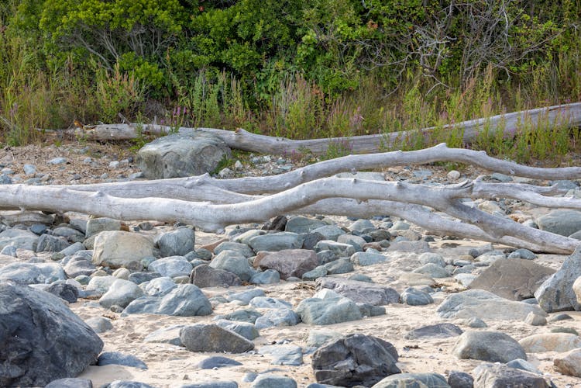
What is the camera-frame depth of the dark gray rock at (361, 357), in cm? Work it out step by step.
Edge pixels: (311, 362), (398, 357)
Actual size across the view ≈ 30.5 cm
Apparent size = √((398 − 311)² + (362 − 357)²) = 87 px
Focal length ≈ 1330 px
Distance from the camera = focal length × actual size ÷ apparent size = 1330 × 30.5 ÷ 87 = 466.3 cm
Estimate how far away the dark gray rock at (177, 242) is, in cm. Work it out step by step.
Edge pixels: (154, 241), (195, 241)
Actual size across the view ≈ 27.8 cm
Apparent size = 195 − 154 = 41 px
Distance from the camera = focal length × actual size ÷ apparent size = 1330 × 27.8 ÷ 41 = 901.8 cm
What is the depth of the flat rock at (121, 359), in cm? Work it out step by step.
Edge pixels: (96, 362), (147, 366)
Actual size across the view ≈ 19.0 cm
Apparent size = √((147 − 96)² + (366 − 362)²) = 51 px
Distance from the camera = focal length × actual size ÷ apparent size = 1330 × 19.0 ÷ 51 = 495.5 cm
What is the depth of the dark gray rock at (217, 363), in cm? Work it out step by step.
Edge pixels: (198, 367), (239, 362)
Actual size across the view ≈ 15.6 cm
Apparent size = √((239 − 198)² + (367 − 362)²) = 41 px
Distance from the camera = focal length × actual size ÷ apparent size = 1330 × 15.6 ÷ 41 = 506.0 cm
